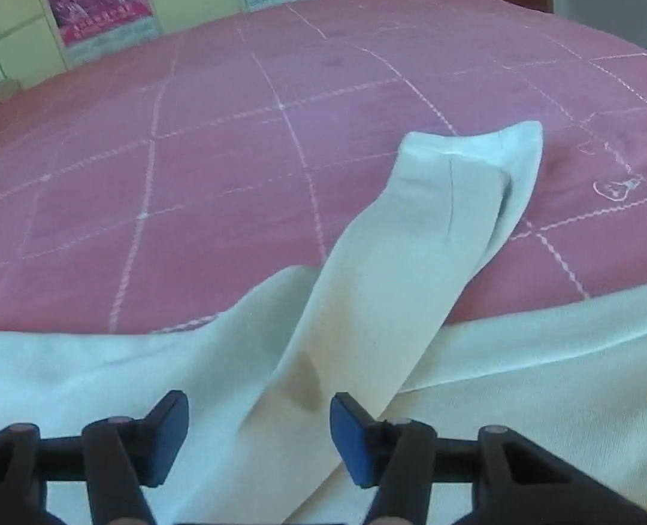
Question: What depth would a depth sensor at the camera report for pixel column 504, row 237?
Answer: Around 26.8 cm.

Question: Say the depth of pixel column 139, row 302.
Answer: Around 29.5 cm.

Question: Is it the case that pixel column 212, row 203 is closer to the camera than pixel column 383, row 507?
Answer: No.

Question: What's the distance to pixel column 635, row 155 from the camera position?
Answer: Around 34.1 cm.

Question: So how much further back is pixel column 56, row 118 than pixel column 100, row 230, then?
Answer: Around 31.1 cm.

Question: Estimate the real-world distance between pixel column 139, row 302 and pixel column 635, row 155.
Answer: Around 45.1 cm.

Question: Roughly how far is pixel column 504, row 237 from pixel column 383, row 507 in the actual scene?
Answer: Around 23.8 cm.

